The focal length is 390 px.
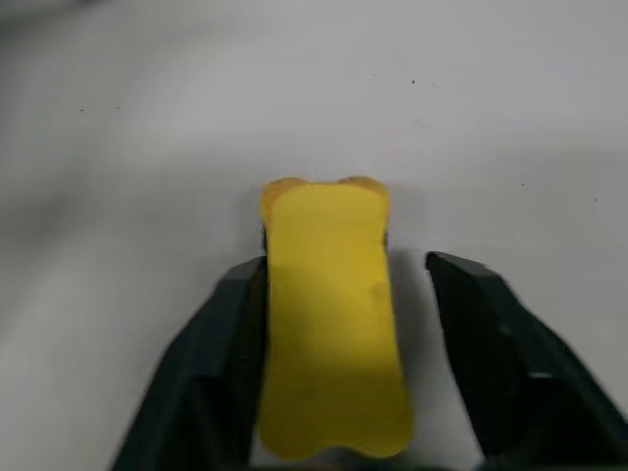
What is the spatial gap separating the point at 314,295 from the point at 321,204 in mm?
26

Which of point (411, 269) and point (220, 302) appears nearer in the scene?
point (220, 302)

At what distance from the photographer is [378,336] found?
8.8 cm

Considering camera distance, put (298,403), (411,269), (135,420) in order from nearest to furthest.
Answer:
(135,420)
(298,403)
(411,269)

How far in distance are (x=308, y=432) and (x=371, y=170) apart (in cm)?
8.1

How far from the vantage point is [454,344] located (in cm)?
8.9

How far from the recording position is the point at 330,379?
83 millimetres

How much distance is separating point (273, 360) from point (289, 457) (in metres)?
0.02

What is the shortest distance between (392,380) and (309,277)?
1.16 inches

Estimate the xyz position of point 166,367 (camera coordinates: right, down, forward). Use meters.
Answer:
(-0.024, 0.022, 0.064)

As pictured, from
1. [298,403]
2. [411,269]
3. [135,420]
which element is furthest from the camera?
[411,269]

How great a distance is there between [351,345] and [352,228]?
30mm

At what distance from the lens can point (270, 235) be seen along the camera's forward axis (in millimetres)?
99

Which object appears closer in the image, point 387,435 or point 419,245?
point 387,435

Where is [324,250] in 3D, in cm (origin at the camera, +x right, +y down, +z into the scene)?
(0.4, 0.4, 9.8)

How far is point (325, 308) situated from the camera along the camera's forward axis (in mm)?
89

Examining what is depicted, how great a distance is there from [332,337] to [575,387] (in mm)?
45

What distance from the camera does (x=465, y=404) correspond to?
3.25 inches

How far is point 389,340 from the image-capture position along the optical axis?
0.09 meters

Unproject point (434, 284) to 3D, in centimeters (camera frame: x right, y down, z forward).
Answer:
(3.3, 1.3, 10.1)

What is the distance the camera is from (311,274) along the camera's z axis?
0.09m

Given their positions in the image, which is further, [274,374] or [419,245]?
[419,245]

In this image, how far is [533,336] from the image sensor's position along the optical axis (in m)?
0.07
